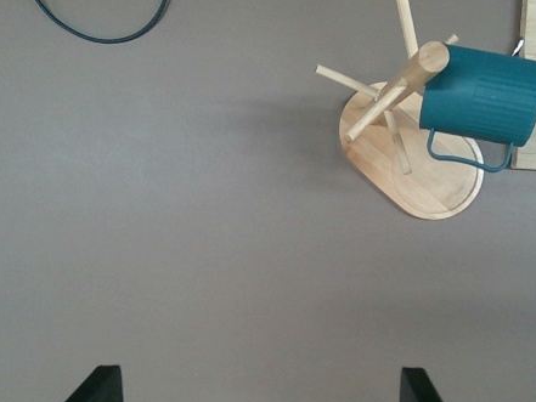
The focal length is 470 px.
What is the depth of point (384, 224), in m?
0.659
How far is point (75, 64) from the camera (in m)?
0.645
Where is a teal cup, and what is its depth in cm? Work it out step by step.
Location: (487, 96)
Edges: (424, 95), (535, 121)
Apparent span = √((535 - 424)² + (121 - 95)²) = 114 px
True span ≈ 9.5 cm
Distance from the camera = focal length · true span / apparent span = 470 · 9.5 / 114 = 39.2 cm
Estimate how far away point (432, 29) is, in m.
0.648
